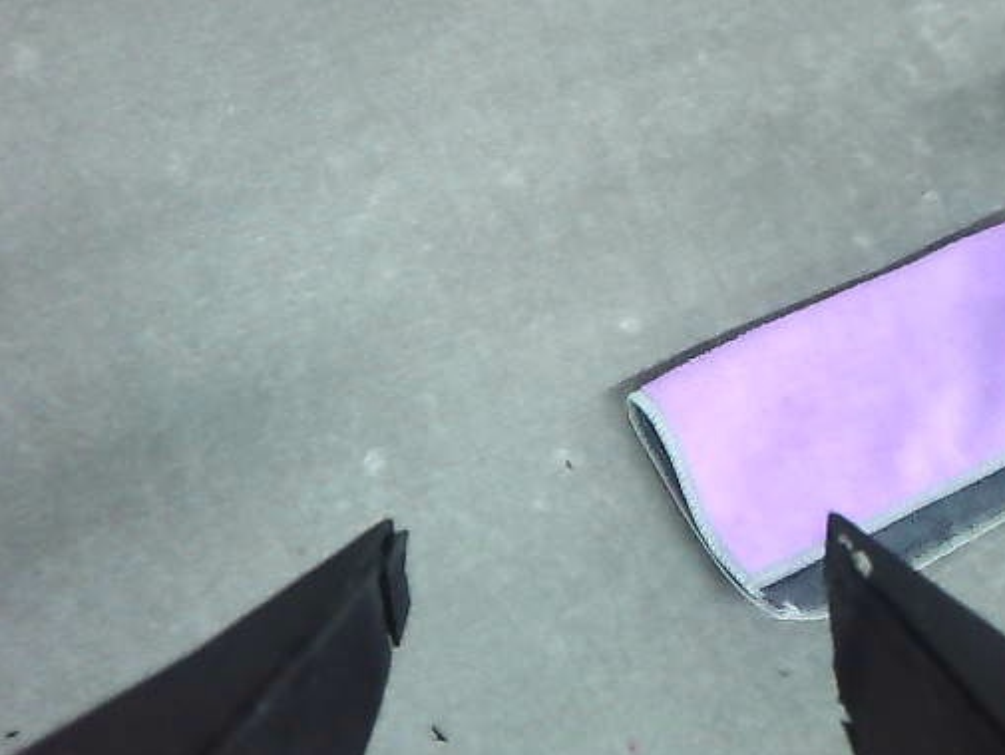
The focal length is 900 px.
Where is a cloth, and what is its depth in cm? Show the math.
Pixel: (906, 405)
Endpoints: (860, 278), (984, 531)
Apparent size = √((984 - 860)² + (531 - 278)²) = 282 px
True size ≈ 12.6 cm
Depth = focal length · true size / apparent size = 900 · 12.6 / 282 = 40.2 cm
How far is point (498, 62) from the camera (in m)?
0.444
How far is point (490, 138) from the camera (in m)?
0.430
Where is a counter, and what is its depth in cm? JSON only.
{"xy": [347, 154], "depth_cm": 41.4}
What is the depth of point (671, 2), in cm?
47.4
